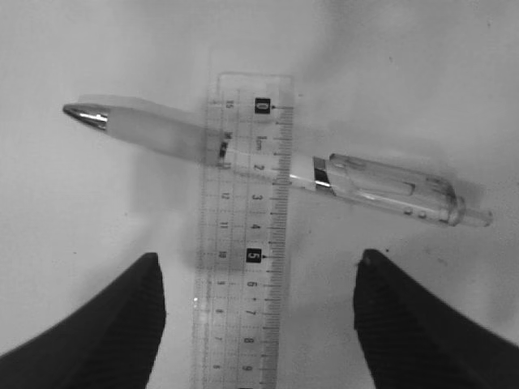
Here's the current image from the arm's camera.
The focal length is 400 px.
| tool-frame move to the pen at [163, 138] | 0.031 m to the left, then 0.030 m up, then 0.029 m forward |
